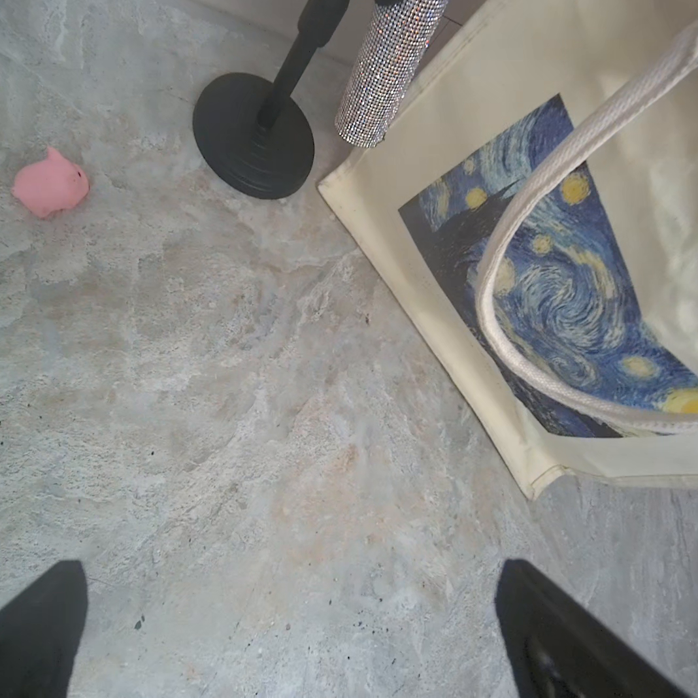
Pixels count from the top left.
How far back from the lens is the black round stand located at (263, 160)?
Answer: around 37.5 centimeters
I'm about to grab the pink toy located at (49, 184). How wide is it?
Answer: around 4.0 centimeters
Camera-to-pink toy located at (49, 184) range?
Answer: around 28.5 centimeters
